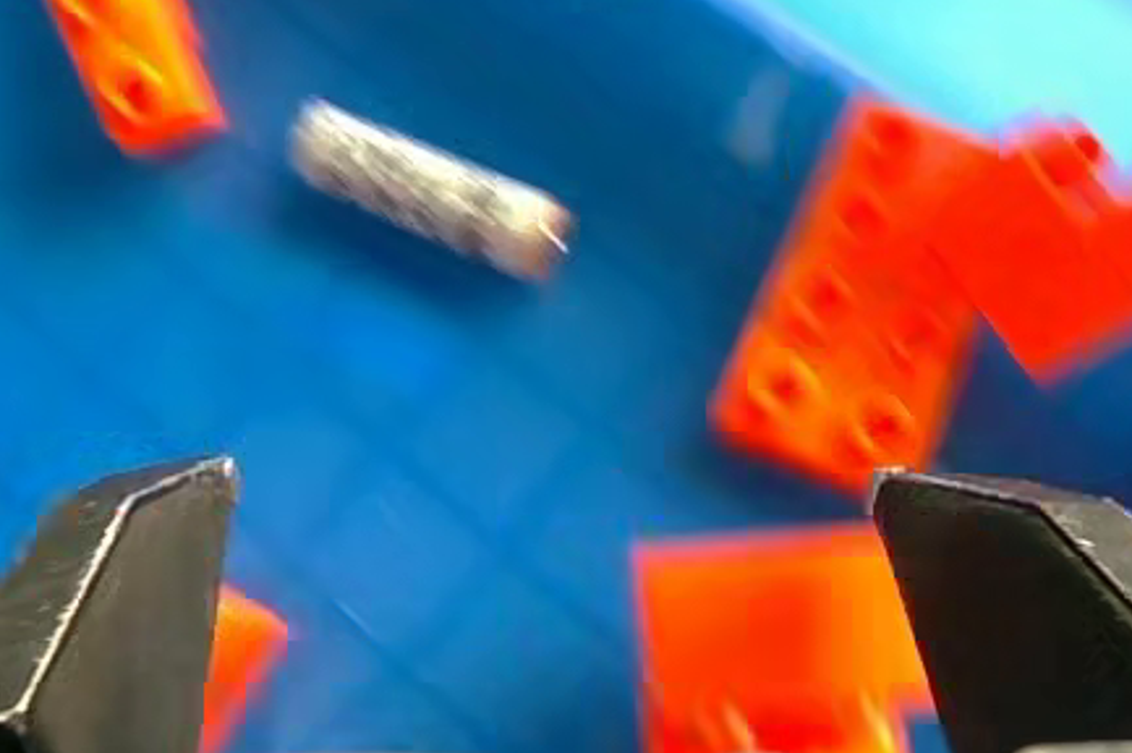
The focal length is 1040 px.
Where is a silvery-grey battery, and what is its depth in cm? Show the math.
Location: (401, 179)
Opposite edges: (413, 230), (444, 153)
Size in the image = √((444 − 413)² + (230 − 153)²) = 83 px
True size ≈ 1.3 cm
Depth = focal length × true size / size in the image = 1040 × 1.3 / 83 = 16.3 cm
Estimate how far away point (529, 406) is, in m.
0.171
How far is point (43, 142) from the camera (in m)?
0.194
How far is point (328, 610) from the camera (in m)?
0.165
